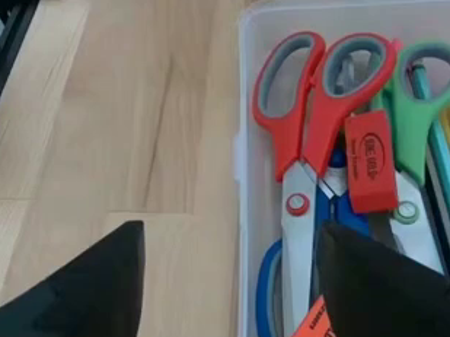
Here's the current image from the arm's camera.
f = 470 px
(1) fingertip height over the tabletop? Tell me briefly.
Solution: I'd estimate 11.8 cm.
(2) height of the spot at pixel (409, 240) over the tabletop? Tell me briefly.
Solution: It's 1.8 cm up.
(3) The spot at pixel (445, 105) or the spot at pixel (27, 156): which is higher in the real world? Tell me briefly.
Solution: The spot at pixel (445, 105) is higher.
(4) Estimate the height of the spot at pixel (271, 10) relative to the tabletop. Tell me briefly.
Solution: Its height is 2.5 cm.
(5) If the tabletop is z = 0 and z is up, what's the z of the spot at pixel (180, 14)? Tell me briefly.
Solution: Its height is 0.0 cm.
